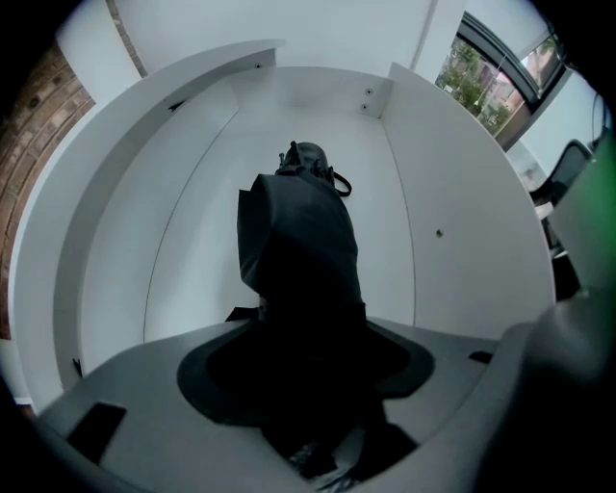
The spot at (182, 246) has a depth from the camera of 12.8 cm.
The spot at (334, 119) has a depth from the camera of 19.7 cm.
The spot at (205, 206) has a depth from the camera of 14.2 cm.
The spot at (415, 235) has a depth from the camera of 12.9 cm.
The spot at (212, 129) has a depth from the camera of 16.9 cm.
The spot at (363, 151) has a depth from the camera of 17.3 cm.
